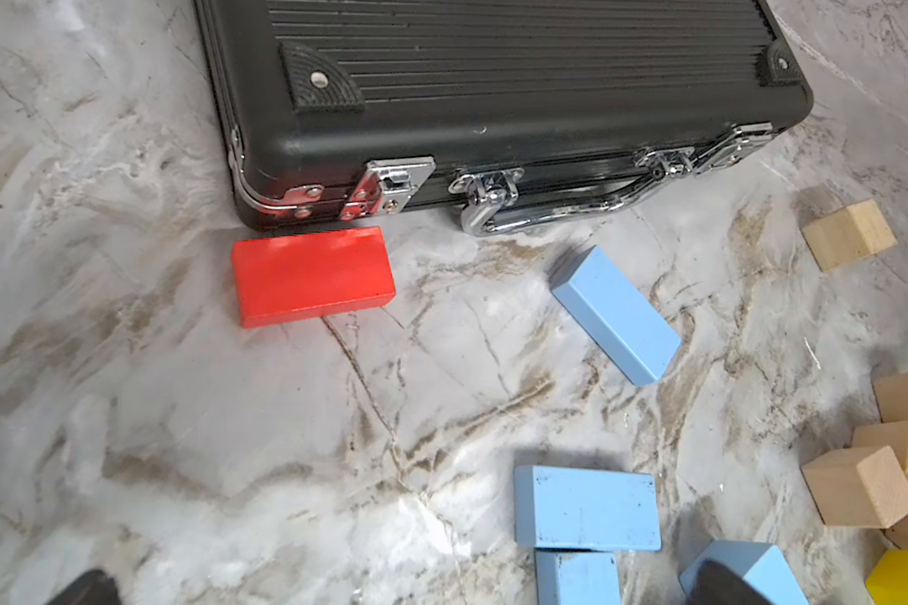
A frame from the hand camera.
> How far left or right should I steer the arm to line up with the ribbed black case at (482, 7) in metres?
0.032 m right.
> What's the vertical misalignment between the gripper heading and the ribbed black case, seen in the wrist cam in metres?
0.074 m up.
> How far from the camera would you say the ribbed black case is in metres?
0.230 m.
